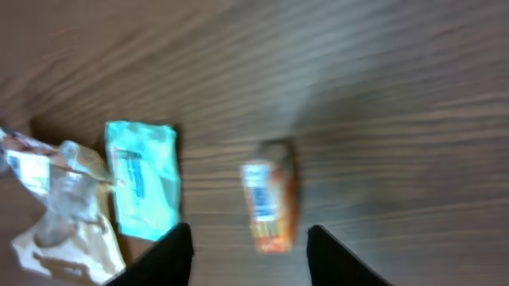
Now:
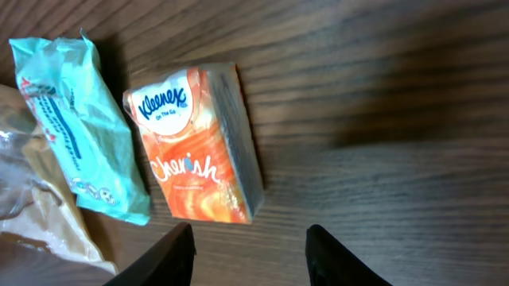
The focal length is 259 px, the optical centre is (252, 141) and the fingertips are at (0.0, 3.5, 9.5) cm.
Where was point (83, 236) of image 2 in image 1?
[117, 258]
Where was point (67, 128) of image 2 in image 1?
[141, 178]
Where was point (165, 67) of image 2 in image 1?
[209, 145]
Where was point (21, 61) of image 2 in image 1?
[113, 135]
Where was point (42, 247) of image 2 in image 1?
[81, 269]
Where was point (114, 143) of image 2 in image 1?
[171, 188]
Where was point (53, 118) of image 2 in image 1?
[133, 172]
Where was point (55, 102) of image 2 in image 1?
[140, 162]
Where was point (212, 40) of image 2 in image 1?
[241, 135]
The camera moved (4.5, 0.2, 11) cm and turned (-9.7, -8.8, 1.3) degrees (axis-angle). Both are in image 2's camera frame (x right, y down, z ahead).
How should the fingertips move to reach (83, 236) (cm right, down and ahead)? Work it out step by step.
Match in image 1: (117, 258)
Lens distortion: small
Without the rotation = (117, 258) rotated by (9.7, 8.8, -1.3) degrees = (172, 205)
Shift in x = 172 - 83 = 89 px
Pixels from centre = 172 - 252 = -80 px
Depth = (focal length * move right - pixels from centre * move ahead) / shift = (259 * 4.5 - (-80) * 11) / 89 = (1165.5 - (-880)) / 89 = 2045.5 / 89 = 23.0 cm
Right of the camera: about -15.2 cm
Down from the camera: about 8.5 cm
From the fingertips = (right, down, depth) - fingertips = (-15.2, 8.5, 23.0) - (0.0, 3.5, 9.5) = (-15.2, 5.0, 13.5) cm
Between the fingers? no
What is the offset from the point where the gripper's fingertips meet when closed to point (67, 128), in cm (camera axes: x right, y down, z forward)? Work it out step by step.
Match in image 1: (141, 178)
Lens distortion: small
Without the rotation = (141, 178) rotated by (9.7, 8.8, -1.3) degrees = (187, 135)
Shift in x = 187 - 67 = 120 px
Pixels from centre = 187 - 252 = -65 px
Depth = (focal length * move right - pixels from centre * move ahead) / shift = (259 * 4.5 - (-65) * 11) / 120 = (1165.5 - (-715)) / 120 = 1880.5 / 120 = 15.7 cm
Right of the camera = (x - centre x) * depth / focal length = (67 - 252) * 15.7 / 259 = -11.2 cm
Down from the camera = (y - centre y) * depth / focal length = (128 - 141) * 15.7 / 259 = -0.8 cm
From the fingertips = (right, down, depth) - fingertips = (-11.2, -0.8, 15.7) - (0.0, 3.5, 9.5) = (-11.2, -4.3, 6.2) cm
Between the fingers? no
